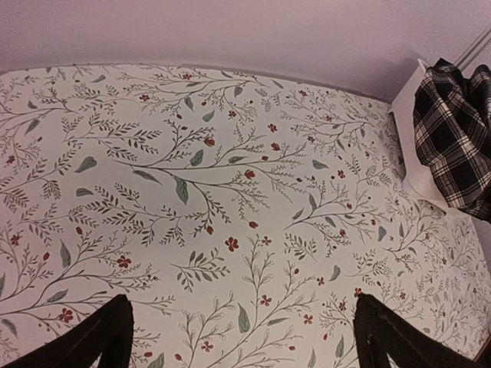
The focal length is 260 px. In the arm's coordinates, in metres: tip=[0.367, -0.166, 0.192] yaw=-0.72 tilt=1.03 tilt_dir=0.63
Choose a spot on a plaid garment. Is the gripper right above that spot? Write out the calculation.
Plaid garment: at (453, 142)
Going straight down, the gripper lands at: (184, 316)
Offset right in the picture ≈ 0.385 m
Offset up in the picture ≈ 0.228 m
Picture right, in the arm's axes = (cos(yaw), sin(yaw)) = (cos(-0.72), sin(-0.72)) = (0.752, -0.659)
Picture up, in the arm's axes = (-sin(yaw), cos(yaw)) = (0.659, 0.752)
Move = offset right * picture right + offset up * picture up = 0.385 * (0.752, -0.659) + 0.228 * (0.659, 0.752) = (0.440, -0.082) m
Goal = tip + move = (0.367, -0.166) + (0.440, -0.082) = (0.807, -0.248) m
Length of the move = sqrt(0.440^2 + (-0.082)^2) = 0.448 m
Lined up (within 0.02 m)? 0.448 >= 0.02, so no
